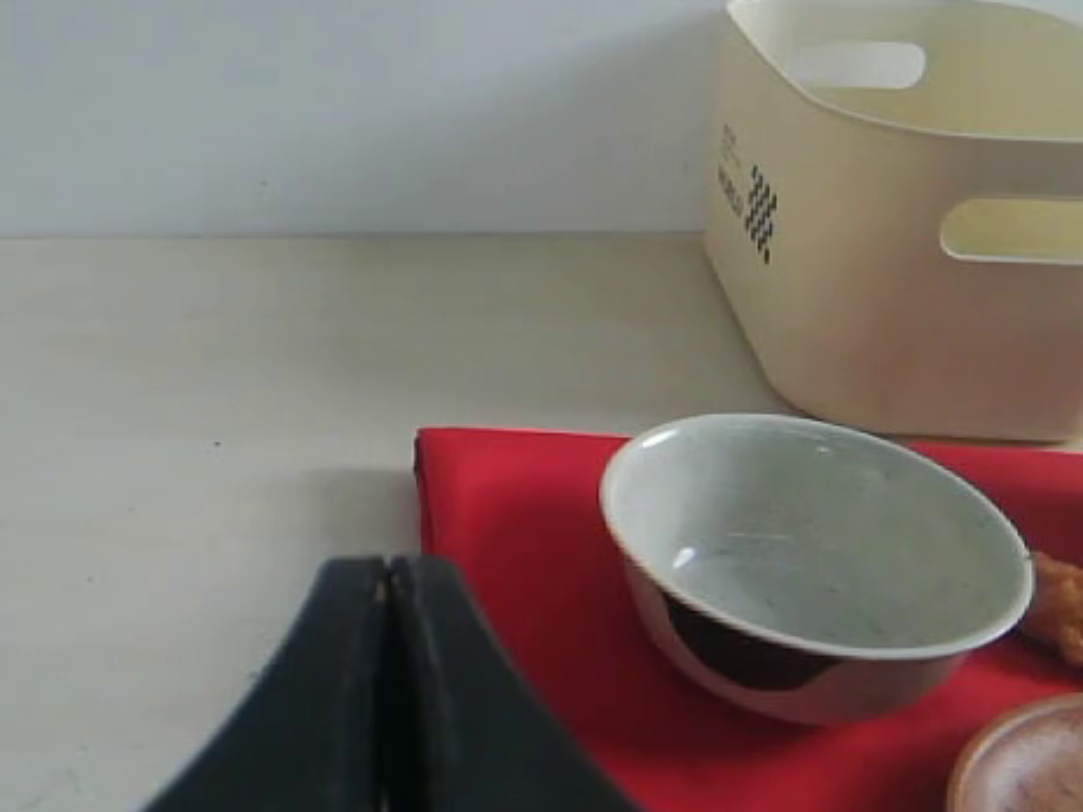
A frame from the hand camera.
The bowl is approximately 4.4 inches in width.
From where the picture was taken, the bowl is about 15.4 inches away.
